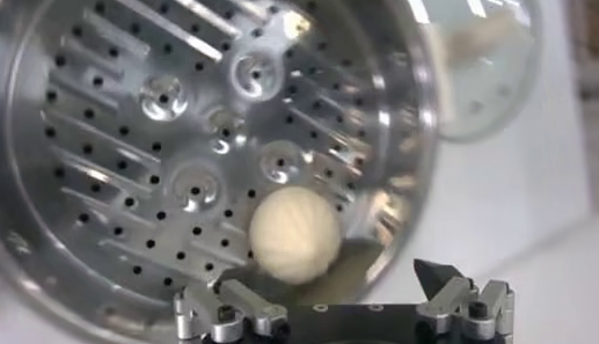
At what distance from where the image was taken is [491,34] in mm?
445

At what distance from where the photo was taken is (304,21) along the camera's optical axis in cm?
31.3

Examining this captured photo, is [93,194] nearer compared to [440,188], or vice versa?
[93,194]

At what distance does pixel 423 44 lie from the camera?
26.9 centimetres

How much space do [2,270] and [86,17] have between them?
168 millimetres

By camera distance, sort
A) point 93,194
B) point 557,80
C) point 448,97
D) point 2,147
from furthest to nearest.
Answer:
point 557,80 > point 448,97 > point 93,194 > point 2,147

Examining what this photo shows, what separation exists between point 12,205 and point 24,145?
41 mm

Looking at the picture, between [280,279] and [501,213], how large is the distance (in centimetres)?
44.0

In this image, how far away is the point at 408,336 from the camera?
141mm

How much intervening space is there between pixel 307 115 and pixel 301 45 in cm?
5.6

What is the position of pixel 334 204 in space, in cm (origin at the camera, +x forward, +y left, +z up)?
(33.7, -3.1, -2.9)

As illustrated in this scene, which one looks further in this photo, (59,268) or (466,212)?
(466,212)

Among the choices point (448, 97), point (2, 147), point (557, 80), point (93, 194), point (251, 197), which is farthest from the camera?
point (557, 80)

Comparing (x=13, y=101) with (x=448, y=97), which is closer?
(x=13, y=101)

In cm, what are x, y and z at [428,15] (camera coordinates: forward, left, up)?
(50.4, -17.2, 20.9)

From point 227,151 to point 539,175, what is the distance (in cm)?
53.5

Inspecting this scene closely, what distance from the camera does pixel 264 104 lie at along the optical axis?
312mm

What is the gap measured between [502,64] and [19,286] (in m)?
0.584

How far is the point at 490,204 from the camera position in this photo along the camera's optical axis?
0.574 m

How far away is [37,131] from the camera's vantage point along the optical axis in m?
0.267

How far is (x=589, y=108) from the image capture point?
4.042ft

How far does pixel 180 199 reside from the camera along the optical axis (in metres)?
0.301

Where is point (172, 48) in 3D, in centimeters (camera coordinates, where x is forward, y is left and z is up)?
(28.7, 9.3, 9.1)
